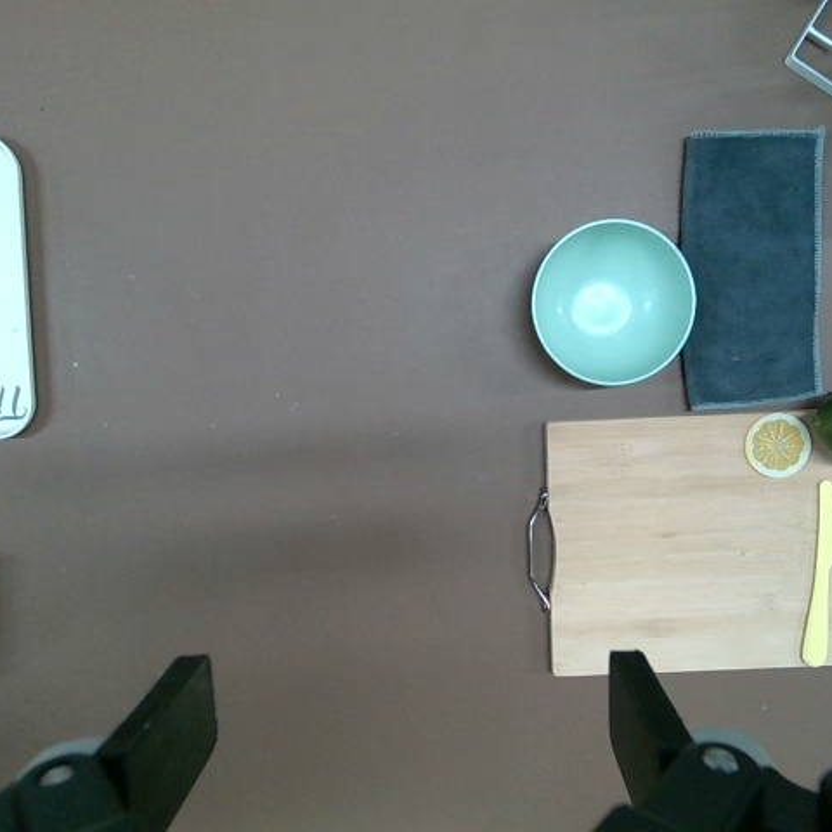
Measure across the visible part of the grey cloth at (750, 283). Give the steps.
True size ≈ 23.8 cm
Edge pixels: (749, 407), (753, 133)
Apparent size = √((753 - 749)² + (407 - 133)²) = 274 px
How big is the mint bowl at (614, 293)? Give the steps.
True size ≈ 13.4 cm
Edge pixels: (555, 360), (672, 243)
Apparent size = √((672 - 555)² + (360 - 243)²) = 165 px
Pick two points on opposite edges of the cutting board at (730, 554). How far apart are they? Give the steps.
True size ≈ 23.4 cm
Edge pixels: (725, 415), (735, 668)
Apparent size = √((735 - 725)² + (668 - 415)²) = 253 px
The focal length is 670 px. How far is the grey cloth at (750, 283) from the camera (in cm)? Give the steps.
Distance from the camera = focal length · true size / apparent size = 670 · 23.8 / 274 = 58.2 cm
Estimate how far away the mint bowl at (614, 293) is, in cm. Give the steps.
Distance from the camera = focal length · true size / apparent size = 670 · 13.4 / 165 = 54.4 cm
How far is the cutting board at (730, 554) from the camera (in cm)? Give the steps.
Distance from the camera = focal length · true size / apparent size = 670 · 23.4 / 253 = 62.0 cm
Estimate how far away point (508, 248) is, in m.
0.588
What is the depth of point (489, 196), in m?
0.584
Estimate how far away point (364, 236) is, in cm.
58.7
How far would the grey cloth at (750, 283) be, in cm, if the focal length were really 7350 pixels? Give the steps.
Distance from the camera = focal length · true size / apparent size = 7350 · 23.8 / 274 = 638.4 cm
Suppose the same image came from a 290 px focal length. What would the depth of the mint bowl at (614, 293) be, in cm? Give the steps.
Distance from the camera = focal length · true size / apparent size = 290 · 13.4 / 165 = 23.6 cm
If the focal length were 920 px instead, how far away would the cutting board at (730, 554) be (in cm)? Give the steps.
Distance from the camera = focal length · true size / apparent size = 920 · 23.4 / 253 = 85.1 cm
